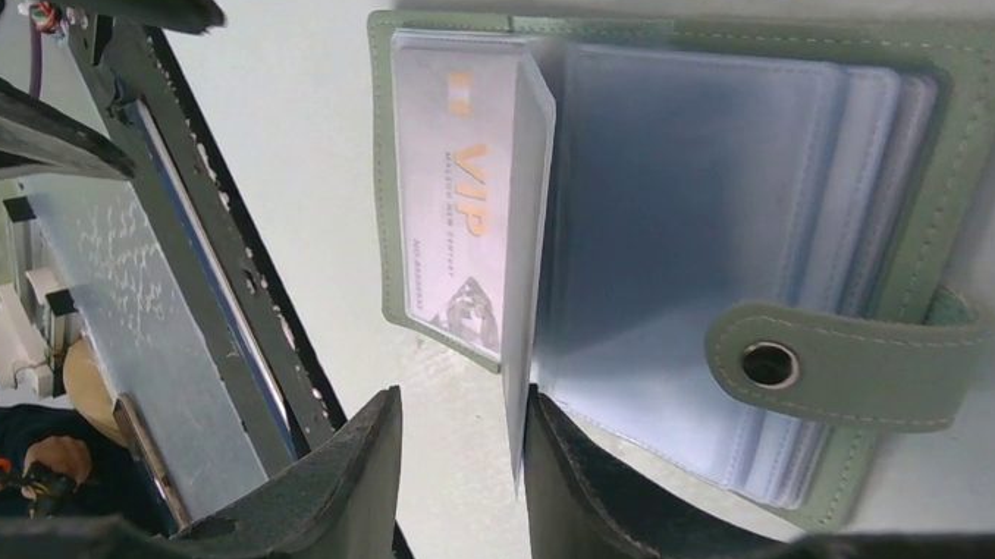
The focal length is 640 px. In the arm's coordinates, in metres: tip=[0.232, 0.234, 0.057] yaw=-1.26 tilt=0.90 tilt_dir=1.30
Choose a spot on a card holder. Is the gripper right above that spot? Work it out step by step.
Card holder: pixel (922, 332)
Where the gripper would land: (557, 354)
Gap right in the picture ≈ 0.078 m
Gap up in the picture ≈ 0.037 m
Picture right, in the arm's axes = (cos(yaw), sin(yaw)) = (cos(-1.26), sin(-1.26)) = (0.306, -0.952)
Picture up, in the arm's axes = (-sin(yaw), cos(yaw)) = (0.952, 0.306)
Move = gap right * picture right + gap up * picture up = 0.078 * (0.306, -0.952) + 0.037 * (0.952, 0.306) = (0.059, -0.063) m
New position = tip + move = (0.232, 0.234) + (0.059, -0.063) = (0.291, 0.171) m
Distance to move = sqrt(0.059^2 + (-0.063)^2) = 0.086 m
Lined up (within 0.02 m)? 0.086 >= 0.02, so no
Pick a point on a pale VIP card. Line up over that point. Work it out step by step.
Pale VIP card: pixel (455, 75)
Where the gripper would land: (557, 354)
Gap right in the picture ≈ -0.041 m
Gap up in the picture ≈ 0.068 m
Picture right, in the arm's axes = (cos(yaw), sin(yaw)) = (cos(-1.26), sin(-1.26)) = (0.306, -0.952)
Picture up, in the arm's axes = (-sin(yaw), cos(yaw)) = (0.952, 0.306)
Move = gap right * picture right + gap up * picture up = -0.041 * (0.306, -0.952) + 0.068 * (0.952, 0.306) = (0.052, 0.060) m
New position = tip + move = (0.232, 0.234) + (0.052, 0.060) = (0.284, 0.294) m
Distance to move = sqrt(0.052^2 + 0.060^2) = 0.079 m
Lined up before moving (within 0.02 m)? 0.079 >= 0.02, so no
